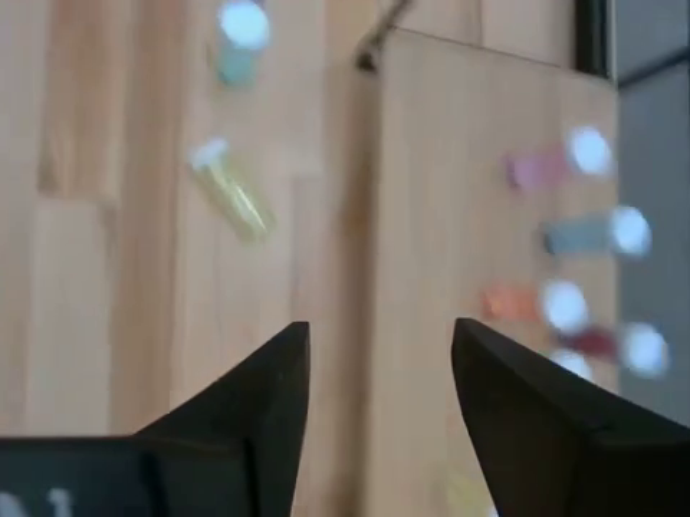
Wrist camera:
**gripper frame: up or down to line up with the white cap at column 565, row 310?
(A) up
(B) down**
(B)

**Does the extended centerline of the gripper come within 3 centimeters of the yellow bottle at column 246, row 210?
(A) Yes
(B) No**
(B)

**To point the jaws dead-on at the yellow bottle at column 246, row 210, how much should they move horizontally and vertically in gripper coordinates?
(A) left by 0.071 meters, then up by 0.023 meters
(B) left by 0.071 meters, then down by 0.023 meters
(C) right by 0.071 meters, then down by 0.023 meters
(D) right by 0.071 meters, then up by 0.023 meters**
(B)

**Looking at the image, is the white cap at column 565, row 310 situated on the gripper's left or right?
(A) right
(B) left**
(A)

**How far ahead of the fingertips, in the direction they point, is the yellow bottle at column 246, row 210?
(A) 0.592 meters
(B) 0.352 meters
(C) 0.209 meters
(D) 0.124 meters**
(C)

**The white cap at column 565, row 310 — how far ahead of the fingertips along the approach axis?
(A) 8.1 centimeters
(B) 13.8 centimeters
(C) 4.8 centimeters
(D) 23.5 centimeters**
(B)

